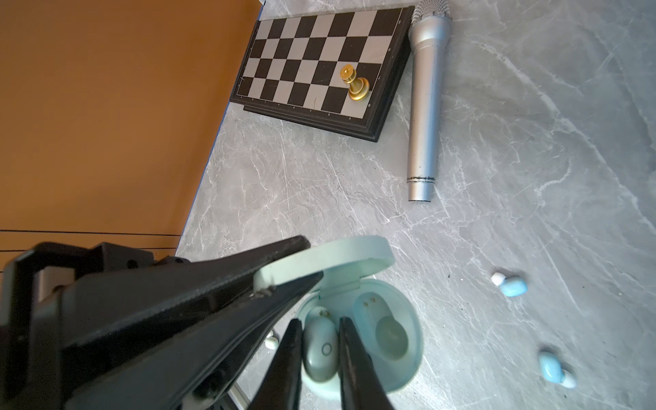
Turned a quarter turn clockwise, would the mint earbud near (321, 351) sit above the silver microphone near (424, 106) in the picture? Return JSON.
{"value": "yes"}
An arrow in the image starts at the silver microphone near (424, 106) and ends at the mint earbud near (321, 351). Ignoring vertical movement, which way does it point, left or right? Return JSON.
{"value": "left"}
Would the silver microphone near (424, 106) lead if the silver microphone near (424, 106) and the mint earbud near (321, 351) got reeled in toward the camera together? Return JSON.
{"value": "no"}
